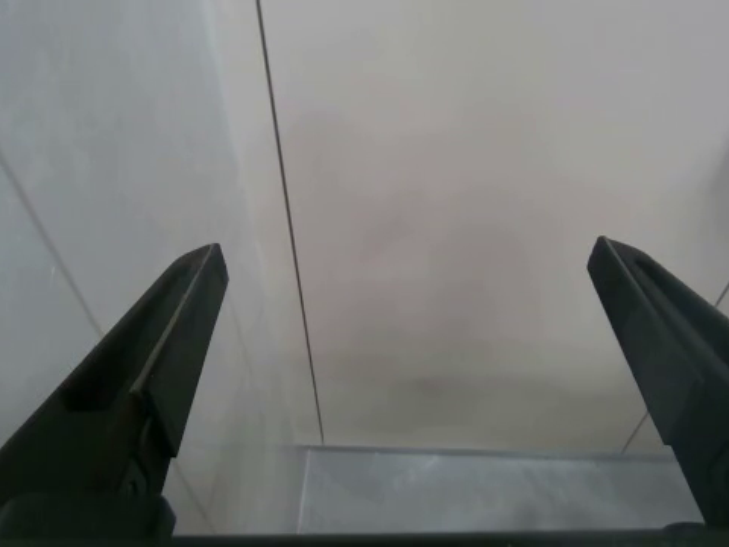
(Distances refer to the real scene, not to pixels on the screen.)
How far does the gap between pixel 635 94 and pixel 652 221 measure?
15.4 centimetres

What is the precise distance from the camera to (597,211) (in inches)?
20.57

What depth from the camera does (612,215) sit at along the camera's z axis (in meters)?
0.52

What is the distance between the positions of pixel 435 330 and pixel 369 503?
353 mm

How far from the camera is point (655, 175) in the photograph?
49.6 cm

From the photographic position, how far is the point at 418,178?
0.50 meters

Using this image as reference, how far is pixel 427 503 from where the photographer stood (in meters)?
0.81

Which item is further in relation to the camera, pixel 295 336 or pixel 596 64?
pixel 295 336

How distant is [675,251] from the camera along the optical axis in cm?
55.4

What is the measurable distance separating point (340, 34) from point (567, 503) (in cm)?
79.3

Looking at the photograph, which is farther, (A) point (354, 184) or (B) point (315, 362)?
(B) point (315, 362)

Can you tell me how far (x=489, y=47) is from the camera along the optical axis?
1.370 feet

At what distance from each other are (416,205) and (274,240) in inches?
6.56

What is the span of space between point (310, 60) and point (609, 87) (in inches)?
10.59

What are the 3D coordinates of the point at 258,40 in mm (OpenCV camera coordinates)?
(-90, -198, 421)

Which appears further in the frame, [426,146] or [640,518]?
[640,518]

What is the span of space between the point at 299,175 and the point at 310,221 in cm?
5.8

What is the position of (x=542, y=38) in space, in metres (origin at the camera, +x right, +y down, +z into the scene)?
(0.150, -0.197, 0.412)

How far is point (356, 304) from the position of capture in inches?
24.59

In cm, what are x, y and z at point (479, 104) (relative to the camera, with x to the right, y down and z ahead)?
(10.5, -15.5, 45.0)

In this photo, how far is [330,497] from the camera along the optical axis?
0.81m
